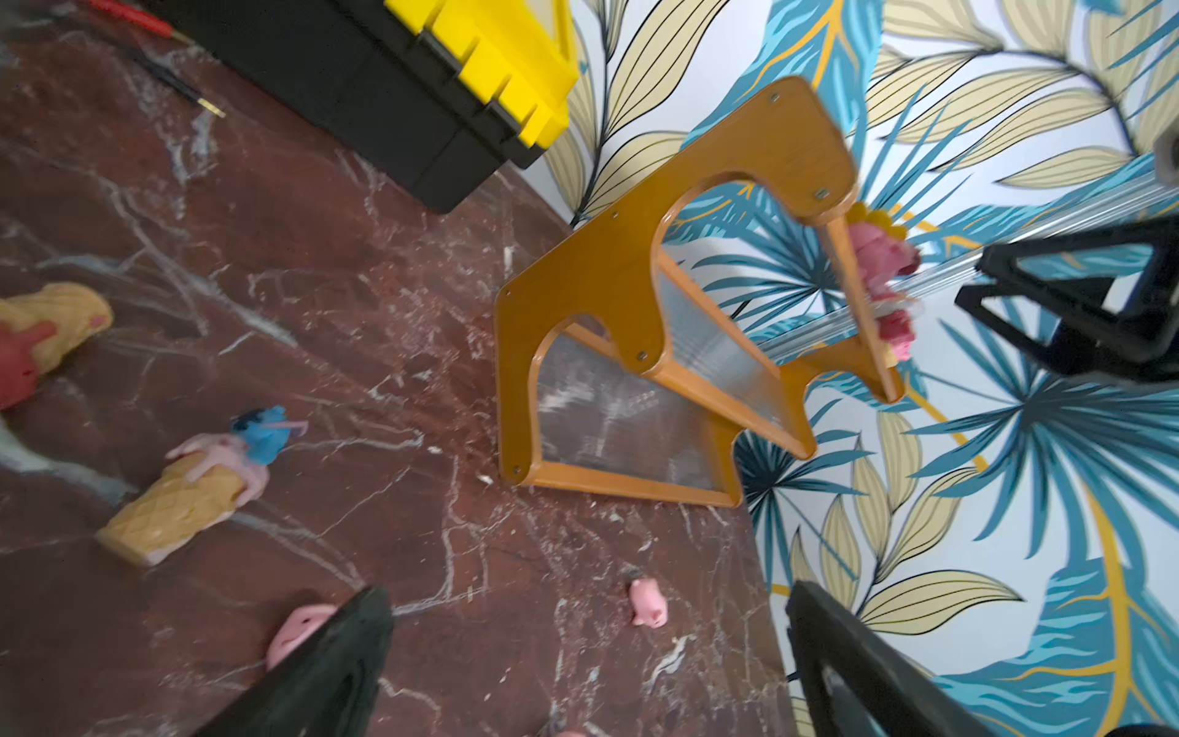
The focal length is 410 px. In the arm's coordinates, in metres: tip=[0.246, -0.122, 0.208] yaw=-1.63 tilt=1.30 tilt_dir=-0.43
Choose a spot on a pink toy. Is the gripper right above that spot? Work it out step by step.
Pink toy: at (648, 602)
Spot straight below the gripper: (244, 653)
Error right in the image ≈ 0.324 m
Error up in the image ≈ 0.056 m
Image right, in the arm's axes = (cos(yaw), sin(yaw)) = (cos(-1.63), sin(-1.63)) = (-0.059, -0.998)
Image up, in the arm's axes = (-sin(yaw), cos(yaw)) = (0.998, -0.059)
Move = error right · image right + error up · image up = 0.324 · (-0.059, -0.998) + 0.056 · (0.998, -0.059) = (0.037, -0.327) m
New position = tip + move = (0.246, -0.122) + (0.037, -0.327) = (0.283, -0.449) m
Length of the move = √(0.037² + (-0.327)²) = 0.329 m
Lined up (within 0.02 m)? 0.329 ≥ 0.02, so no
